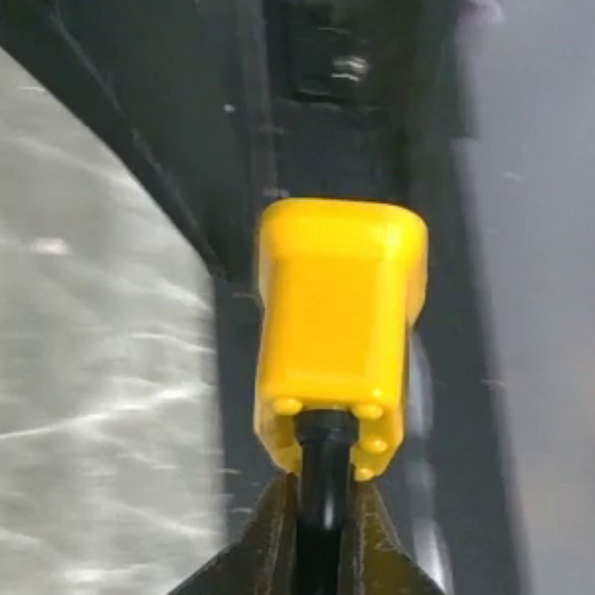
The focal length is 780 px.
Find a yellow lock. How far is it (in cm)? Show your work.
Position in the image: (340, 263)
Edge pixels: (263, 337), (407, 341)
Size in pixels = √((407 − 263)² + (341 − 337)²) = 144 px
Actual size ≈ 2.3 cm
Depth = focal length × actual size ÷ size in pixels = 780 × 2.3 ÷ 144 = 12.5 cm
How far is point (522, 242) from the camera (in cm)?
45.1
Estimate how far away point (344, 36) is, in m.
0.436
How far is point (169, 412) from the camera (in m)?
0.373
